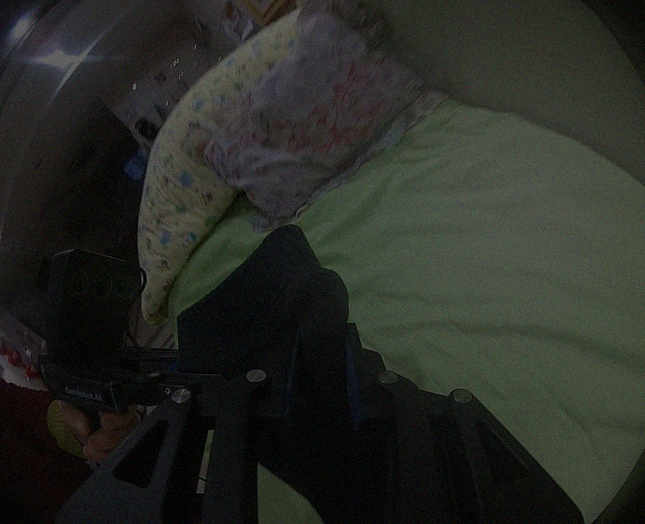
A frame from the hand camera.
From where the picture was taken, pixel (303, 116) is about 33 cm away.
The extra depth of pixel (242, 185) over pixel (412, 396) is 32 cm.
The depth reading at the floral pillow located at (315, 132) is 34 cm.
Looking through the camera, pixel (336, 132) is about 34 cm away.
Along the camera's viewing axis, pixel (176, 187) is 43 cm out.
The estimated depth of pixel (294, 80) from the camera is 30 cm.
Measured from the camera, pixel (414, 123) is 32 cm away.
